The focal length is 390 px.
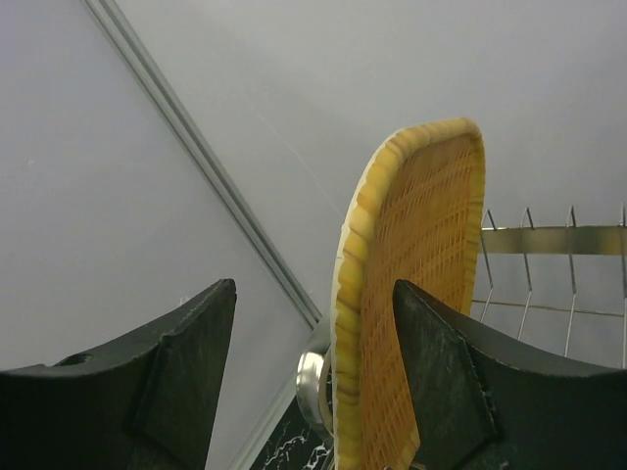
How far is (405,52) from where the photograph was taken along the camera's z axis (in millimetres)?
382

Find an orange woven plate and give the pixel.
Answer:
(421, 245)

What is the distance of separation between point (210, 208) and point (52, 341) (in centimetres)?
31.7

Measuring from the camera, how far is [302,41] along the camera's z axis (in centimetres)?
43.5

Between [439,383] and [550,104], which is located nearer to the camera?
[439,383]

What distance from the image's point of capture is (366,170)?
139 millimetres

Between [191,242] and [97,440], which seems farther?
[191,242]

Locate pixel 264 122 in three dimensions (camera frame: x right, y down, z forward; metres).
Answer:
(-0.078, -0.169, 0.557)

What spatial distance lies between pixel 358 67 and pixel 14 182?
1.508ft

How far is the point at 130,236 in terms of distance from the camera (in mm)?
602

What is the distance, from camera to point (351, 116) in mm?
469

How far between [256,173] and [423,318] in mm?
571

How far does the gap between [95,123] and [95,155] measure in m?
0.046

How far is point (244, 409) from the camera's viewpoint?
0.767 m

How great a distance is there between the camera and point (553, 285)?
0.486m

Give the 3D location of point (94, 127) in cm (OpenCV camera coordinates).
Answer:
(-32.9, -16.4, 56.1)

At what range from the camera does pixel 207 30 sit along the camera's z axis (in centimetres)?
49.7

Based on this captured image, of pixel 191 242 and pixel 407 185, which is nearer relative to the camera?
pixel 407 185
